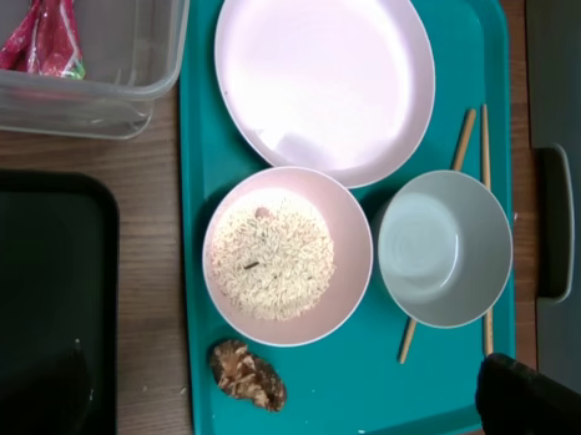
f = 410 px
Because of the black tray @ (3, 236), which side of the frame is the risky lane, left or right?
Left
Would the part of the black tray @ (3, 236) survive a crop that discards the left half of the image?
No
